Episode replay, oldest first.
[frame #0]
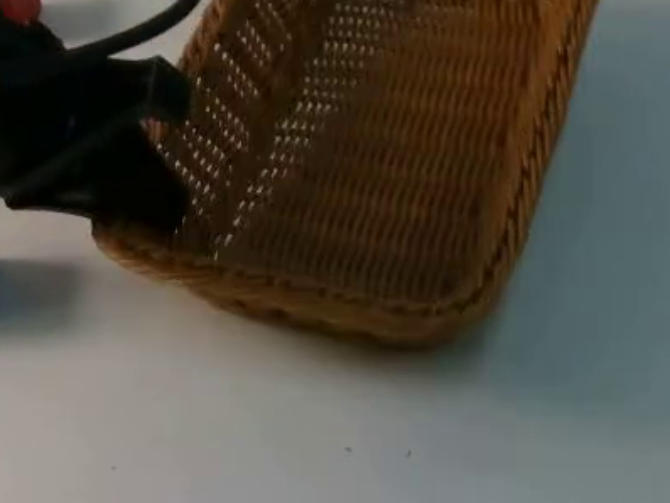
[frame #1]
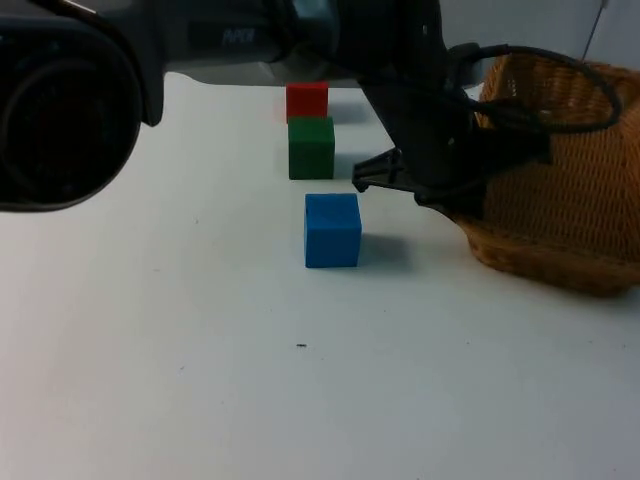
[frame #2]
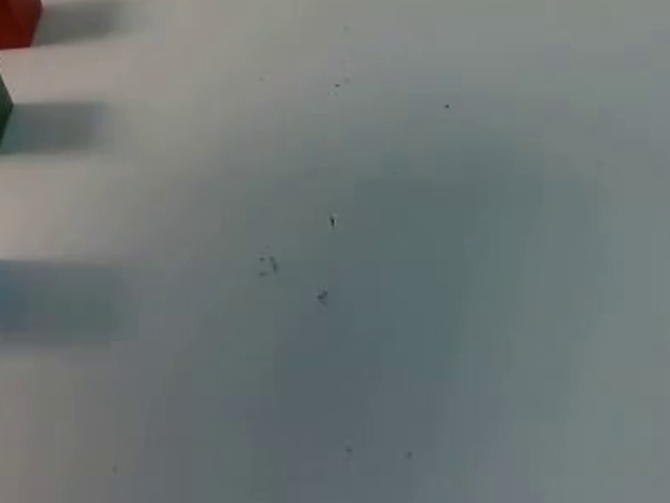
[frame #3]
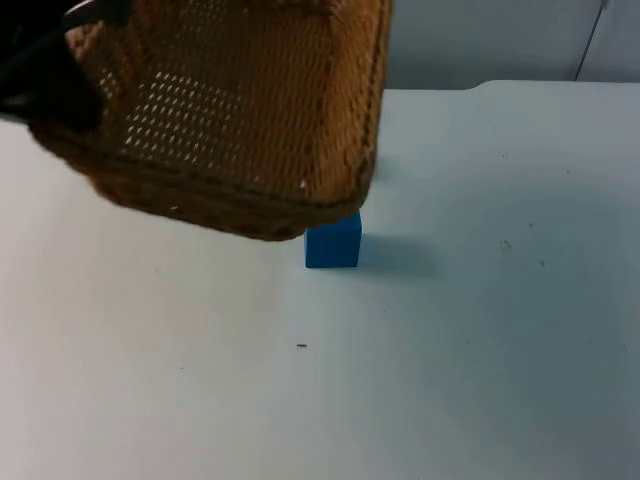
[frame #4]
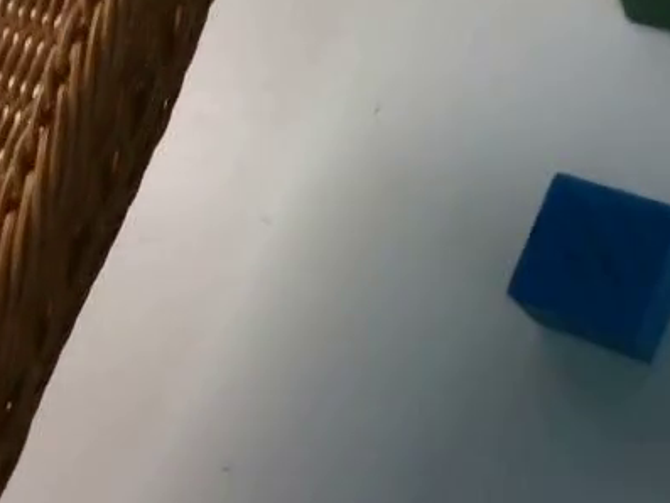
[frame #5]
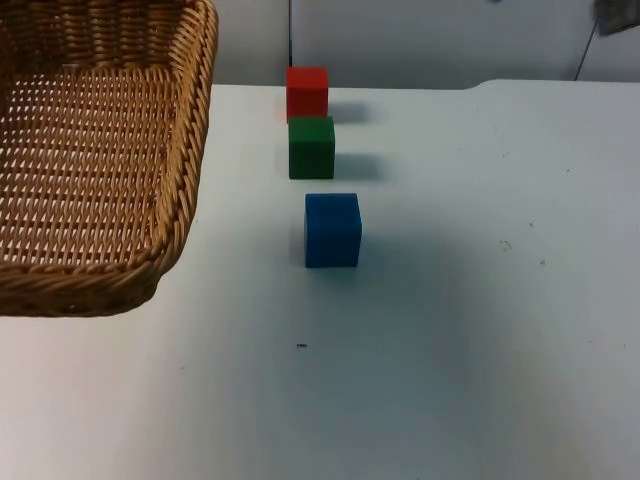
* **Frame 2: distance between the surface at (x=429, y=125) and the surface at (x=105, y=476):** 0.277 meters
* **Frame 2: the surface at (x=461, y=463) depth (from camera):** 0.445 meters
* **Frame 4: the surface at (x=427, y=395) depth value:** 0.420 meters
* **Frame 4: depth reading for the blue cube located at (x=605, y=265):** 0.355 meters
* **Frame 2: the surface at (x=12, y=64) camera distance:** 0.697 meters
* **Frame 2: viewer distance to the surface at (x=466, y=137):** 0.596 meters
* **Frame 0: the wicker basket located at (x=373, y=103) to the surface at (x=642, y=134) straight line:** 0.155 meters
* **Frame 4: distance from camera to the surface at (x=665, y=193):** 0.407 meters
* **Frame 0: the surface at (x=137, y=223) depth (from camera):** 0.491 meters
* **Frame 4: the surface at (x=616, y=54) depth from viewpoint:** 0.437 meters
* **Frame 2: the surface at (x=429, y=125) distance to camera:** 0.608 meters
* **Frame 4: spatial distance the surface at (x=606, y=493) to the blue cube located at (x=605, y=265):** 0.089 meters
